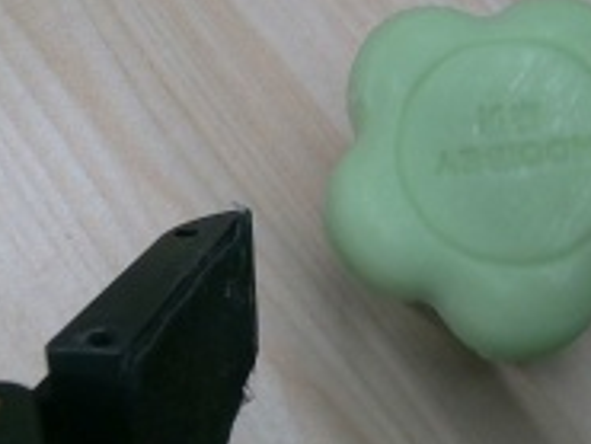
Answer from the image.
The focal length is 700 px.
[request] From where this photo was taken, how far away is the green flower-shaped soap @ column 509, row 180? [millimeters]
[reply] About 109 mm.
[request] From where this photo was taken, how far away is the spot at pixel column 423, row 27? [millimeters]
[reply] About 118 mm.
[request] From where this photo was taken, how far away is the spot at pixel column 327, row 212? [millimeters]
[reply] About 119 mm.
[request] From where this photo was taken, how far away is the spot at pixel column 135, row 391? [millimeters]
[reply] About 68 mm.
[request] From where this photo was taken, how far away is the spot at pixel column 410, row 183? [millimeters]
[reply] About 111 mm.
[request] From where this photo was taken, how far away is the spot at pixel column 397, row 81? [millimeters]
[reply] About 116 mm.
